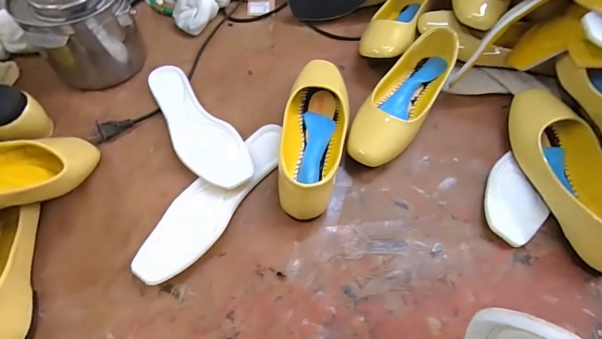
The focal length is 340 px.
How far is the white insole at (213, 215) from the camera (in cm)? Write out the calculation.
Edges: (276, 124), (144, 282)
Actual size across the view ≈ 24.3 cm
Size in pixels = √((276 − 144)² + (282 − 124)²) = 206 px
Distance from the camera = focal length × actual size / size in pixels = 340 × 24.3 / 206 = 40.1 cm
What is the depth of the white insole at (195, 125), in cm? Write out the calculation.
Edges: (148, 75), (245, 182)
Actual size across the view ≈ 19.4 cm
Size in pixels = √((245 − 148)² + (182 − 75)²) = 144 px
Distance from the camera = focal length × actual size / size in pixels = 340 × 19.4 / 144 = 45.8 cm
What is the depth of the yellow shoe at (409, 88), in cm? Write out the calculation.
Edges: (450, 28), (361, 163)
Actual size across the view ≈ 22.3 cm
Size in pixels = √((450 − 361)² + (163 − 28)²) = 162 px
Distance from the camera = focal length × actual size / size in pixels = 340 × 22.3 / 162 = 46.8 cm
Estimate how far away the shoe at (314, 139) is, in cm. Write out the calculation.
Edges: (327, 60), (294, 218)
Actual size across the view ≈ 20.6 cm
Size in pixels = √((327 − 294)² + (218 − 60)²) = 161 px
Distance from the camera = focal length × actual size / size in pixels = 340 × 20.6 / 161 = 43.5 cm
